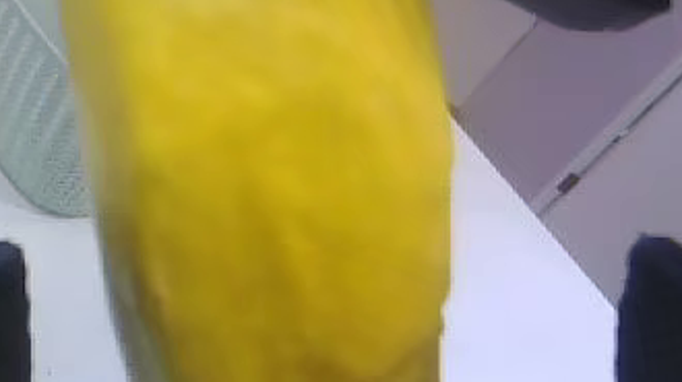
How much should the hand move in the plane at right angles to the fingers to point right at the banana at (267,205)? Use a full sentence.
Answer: Depth aside, aligning with the banana at (267,205) needs a move of 6 millimeters to the left and 27 millimeters up.
